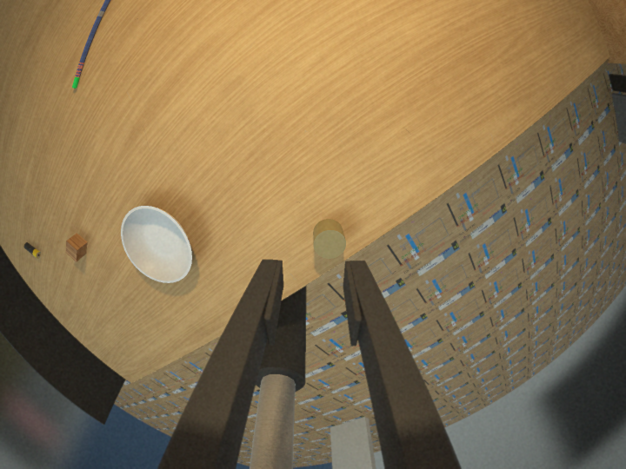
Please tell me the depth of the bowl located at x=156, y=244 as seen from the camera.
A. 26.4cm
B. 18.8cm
A
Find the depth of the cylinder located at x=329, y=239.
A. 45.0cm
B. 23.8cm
B
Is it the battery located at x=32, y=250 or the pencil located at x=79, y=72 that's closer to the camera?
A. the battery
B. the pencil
B
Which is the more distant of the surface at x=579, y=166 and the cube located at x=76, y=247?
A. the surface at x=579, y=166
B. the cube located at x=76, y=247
A
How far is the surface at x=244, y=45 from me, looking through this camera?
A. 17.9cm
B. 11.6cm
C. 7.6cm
A
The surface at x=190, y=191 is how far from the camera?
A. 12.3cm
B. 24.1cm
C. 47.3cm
B
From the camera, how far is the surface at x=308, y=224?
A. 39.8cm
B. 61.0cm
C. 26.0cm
C
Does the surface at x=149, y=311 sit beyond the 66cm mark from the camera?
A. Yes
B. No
B
